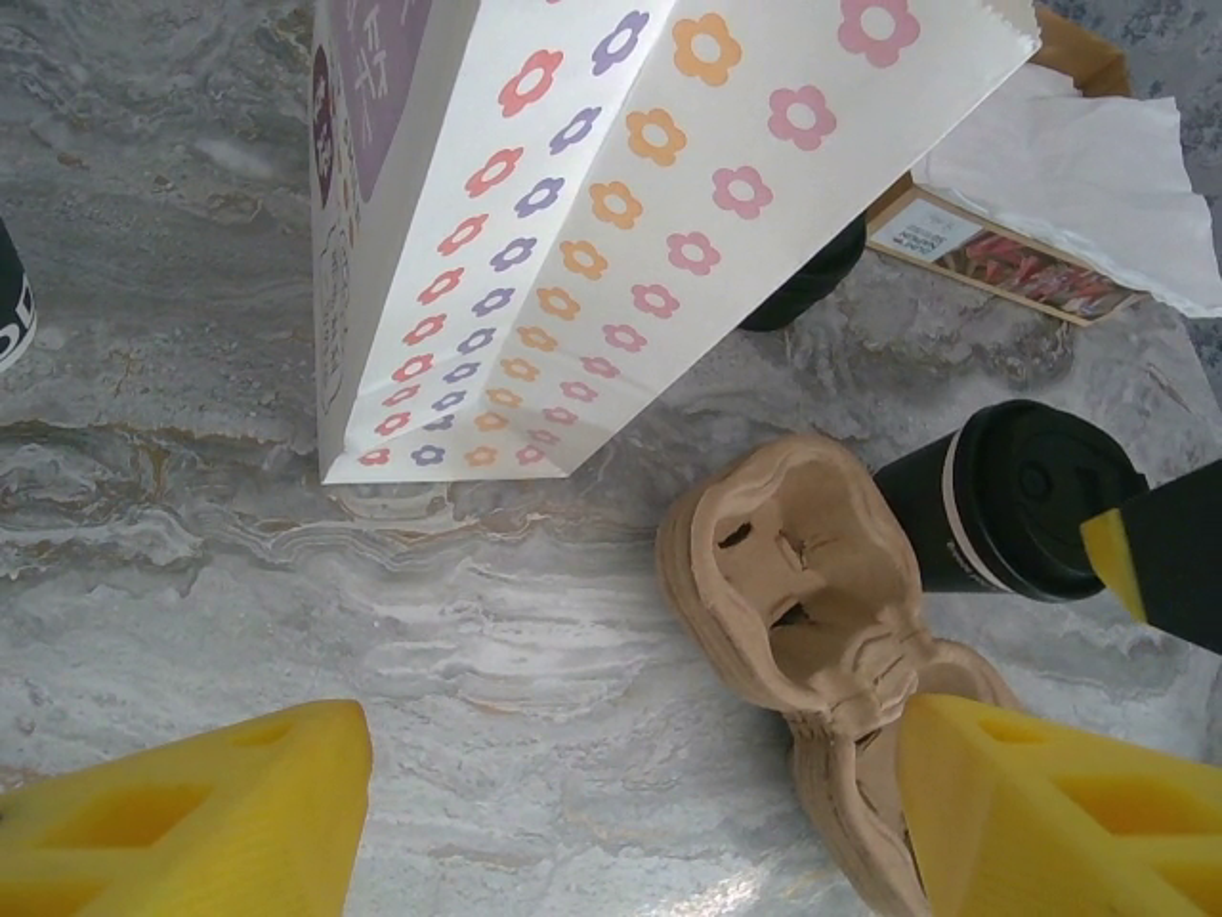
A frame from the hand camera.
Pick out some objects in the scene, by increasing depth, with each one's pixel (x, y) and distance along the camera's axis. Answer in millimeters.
cardboard box: [531, 218]; 186 mm
black coffee cup: [18, 312]; 270 mm
black coffee cup: [999, 503]; 304 mm
black coffee cup: [823, 274]; 382 mm
cardboard box: [909, 222]; 454 mm

